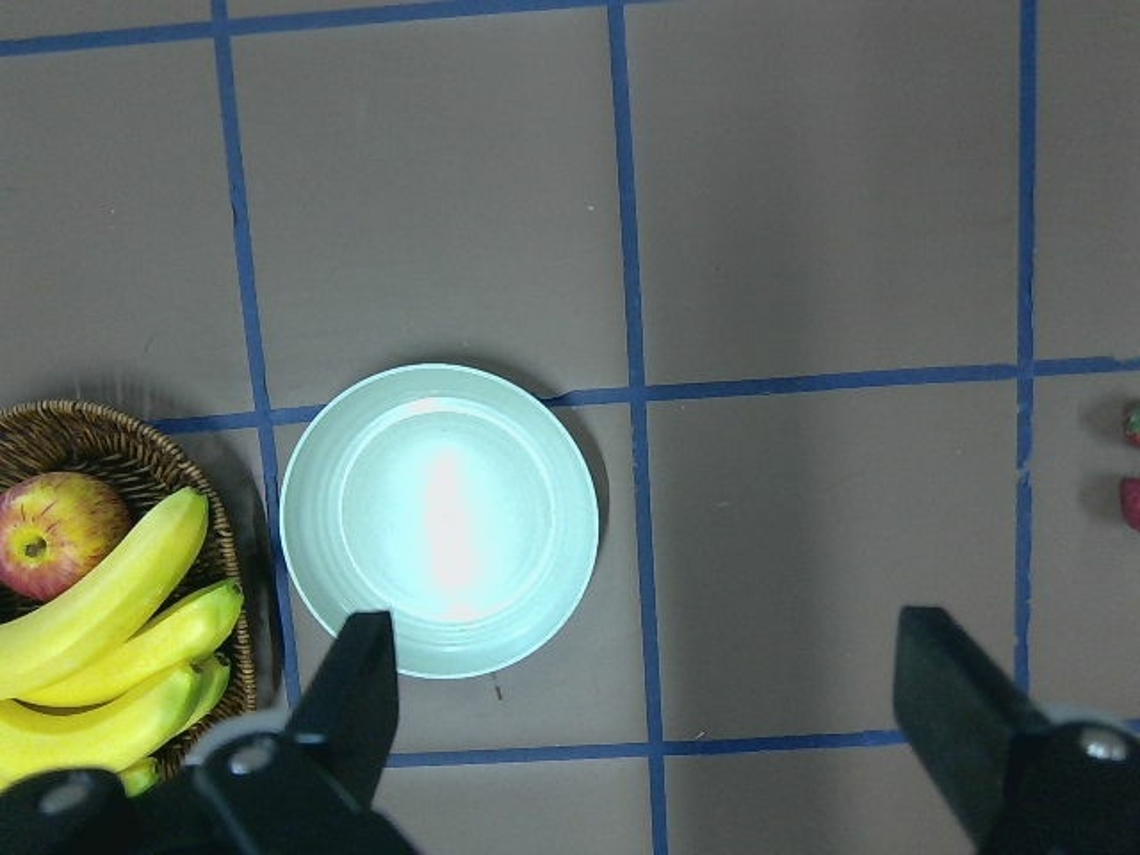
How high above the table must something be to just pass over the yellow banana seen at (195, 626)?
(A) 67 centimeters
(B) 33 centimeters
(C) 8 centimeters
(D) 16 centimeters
(C)
